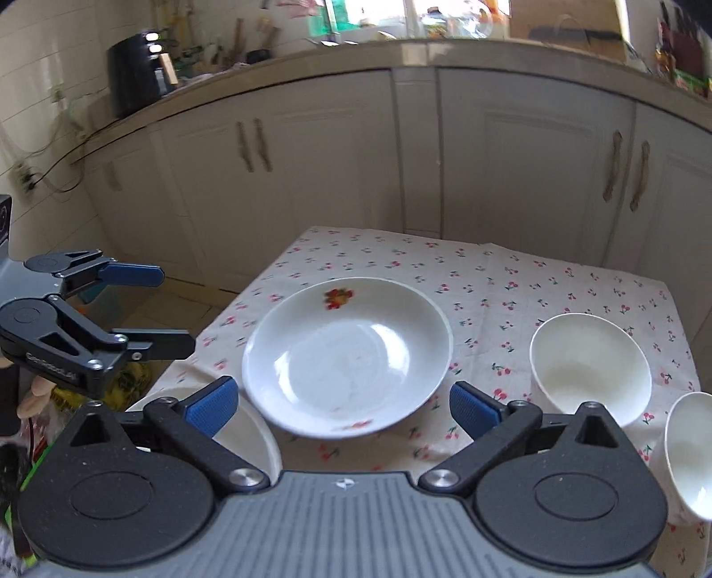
For this image, is the camera closer to the yellow bag near (129, 383) or not, when compared with the point at (580, 322)? (Y/N) -> N.
For this image, is the camera closer to the point at (187, 157) or not, when compared with the point at (309, 392)? (Y/N) -> N.
For this image, is the camera closer to the point at (525, 207) or not, when compared with the point at (604, 331)? (Y/N) -> N.
For this image, is the camera closer to the point at (548, 362) or not, when compared with the point at (534, 439)? (Y/N) -> N.
